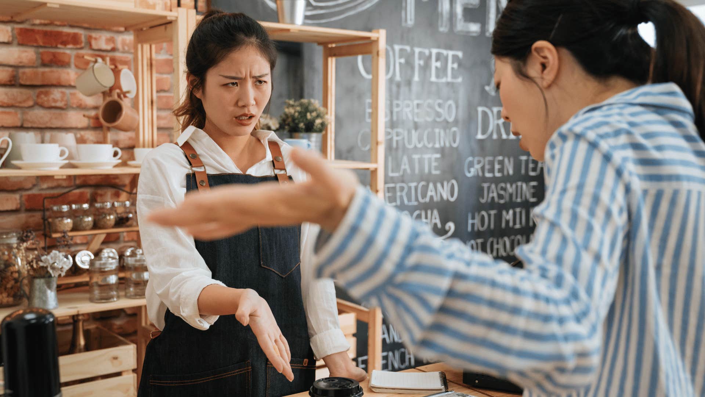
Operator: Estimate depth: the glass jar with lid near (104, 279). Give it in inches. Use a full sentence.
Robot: The range from the camera to the glass jar with lid near (104, 279) is 97.0 inches.
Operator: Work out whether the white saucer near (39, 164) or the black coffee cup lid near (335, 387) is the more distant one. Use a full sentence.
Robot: Depth comparison of the white saucer near (39, 164) and the black coffee cup lid near (335, 387): the farther is the white saucer.
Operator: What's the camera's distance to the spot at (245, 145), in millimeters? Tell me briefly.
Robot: The spot at (245, 145) sits 2134 millimeters from the camera.
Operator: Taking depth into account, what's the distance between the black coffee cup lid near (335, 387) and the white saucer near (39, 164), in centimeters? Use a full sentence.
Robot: A straight line from the black coffee cup lid near (335, 387) to the white saucer near (39, 164) would be 106.7 centimeters long.
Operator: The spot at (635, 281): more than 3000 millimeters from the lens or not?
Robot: no
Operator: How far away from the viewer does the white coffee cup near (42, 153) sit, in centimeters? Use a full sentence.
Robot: In camera coordinates, the white coffee cup near (42, 153) has a depth of 233.5 centimeters.
